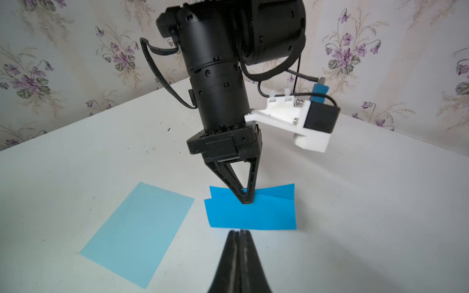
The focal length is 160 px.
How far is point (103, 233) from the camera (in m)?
0.245
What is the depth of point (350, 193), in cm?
26.5
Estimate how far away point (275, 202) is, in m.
0.218
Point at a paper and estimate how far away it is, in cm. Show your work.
Position in the image: (251, 215)
Edges: (206, 209), (295, 206)
Apparent size = √((295 - 206)² + (209 - 206)²) = 89 px
Actual size ≈ 12.1 cm
Distance = focal length × actual size / apparent size = 160 × 12.1 / 89 = 21.8 cm
